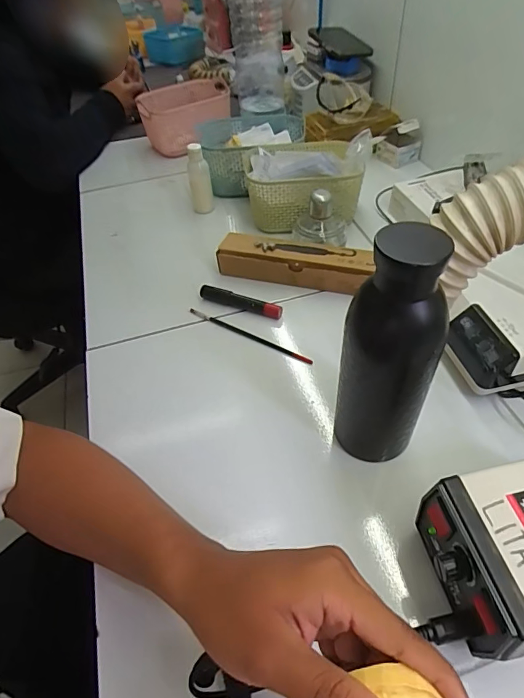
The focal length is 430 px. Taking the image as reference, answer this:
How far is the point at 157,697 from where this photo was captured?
28.2 centimetres

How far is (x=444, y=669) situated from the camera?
0.614 ft

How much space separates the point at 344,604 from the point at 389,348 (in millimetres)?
163

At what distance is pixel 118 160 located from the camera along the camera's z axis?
0.851 metres

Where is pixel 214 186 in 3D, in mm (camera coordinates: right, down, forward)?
(-75, -260, 702)

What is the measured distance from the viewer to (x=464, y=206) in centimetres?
31.1

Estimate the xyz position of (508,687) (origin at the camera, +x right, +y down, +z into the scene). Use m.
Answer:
(0.163, 0.224, 0.266)

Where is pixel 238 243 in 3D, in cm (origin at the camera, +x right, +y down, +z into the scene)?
(-3.0, -13.7, 56.5)

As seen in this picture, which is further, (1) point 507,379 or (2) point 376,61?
(2) point 376,61

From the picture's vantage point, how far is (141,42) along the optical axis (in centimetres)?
117.9

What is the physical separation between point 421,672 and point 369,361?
18.4 centimetres

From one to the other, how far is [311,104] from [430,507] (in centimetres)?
77.8

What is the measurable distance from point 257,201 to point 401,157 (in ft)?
1.046

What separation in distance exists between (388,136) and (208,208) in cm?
33.7

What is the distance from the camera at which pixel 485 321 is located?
1.328 ft

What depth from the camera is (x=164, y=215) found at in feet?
2.245

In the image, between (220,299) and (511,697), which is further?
(220,299)

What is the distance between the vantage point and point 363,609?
0.641ft

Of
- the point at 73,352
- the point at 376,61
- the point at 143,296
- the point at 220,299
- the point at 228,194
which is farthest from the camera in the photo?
the point at 73,352

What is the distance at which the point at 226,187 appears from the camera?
69.8 cm

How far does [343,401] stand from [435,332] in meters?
0.101

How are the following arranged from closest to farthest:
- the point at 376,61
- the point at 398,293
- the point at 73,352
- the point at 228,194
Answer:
the point at 398,293, the point at 228,194, the point at 376,61, the point at 73,352

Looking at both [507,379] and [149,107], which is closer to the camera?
[507,379]
